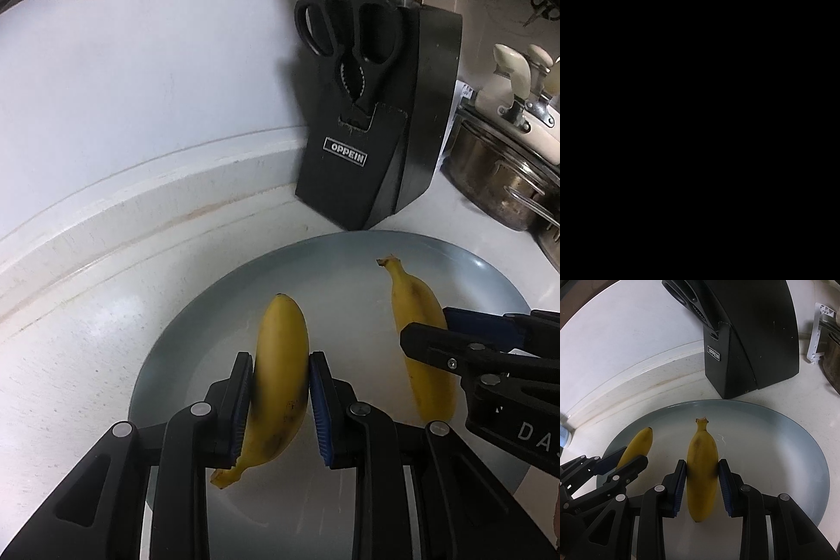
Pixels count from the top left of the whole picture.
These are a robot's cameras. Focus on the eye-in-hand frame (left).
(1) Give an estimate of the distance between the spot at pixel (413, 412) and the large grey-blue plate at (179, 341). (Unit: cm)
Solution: Close to 14.1cm.
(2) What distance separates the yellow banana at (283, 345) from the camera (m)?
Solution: Roughly 0.111m from the viewpoint.
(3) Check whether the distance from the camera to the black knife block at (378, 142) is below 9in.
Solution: yes
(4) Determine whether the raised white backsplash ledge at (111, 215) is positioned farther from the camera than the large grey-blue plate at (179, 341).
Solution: yes
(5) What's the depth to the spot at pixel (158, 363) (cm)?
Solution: That's 12.3cm.
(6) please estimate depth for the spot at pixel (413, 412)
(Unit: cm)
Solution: Maybe 12.8cm.
